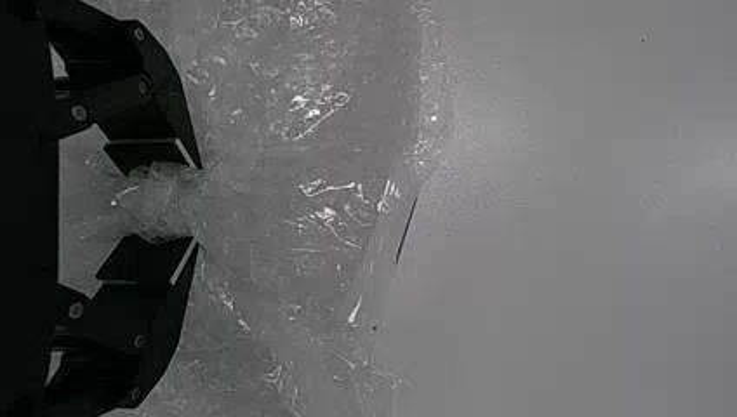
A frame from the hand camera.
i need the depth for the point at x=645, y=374 Roughly 18.4 cm from the viewpoint.
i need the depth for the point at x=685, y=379 Roughly 18.4 cm from the viewpoint.
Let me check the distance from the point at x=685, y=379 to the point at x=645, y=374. It comes to 1.9 cm.
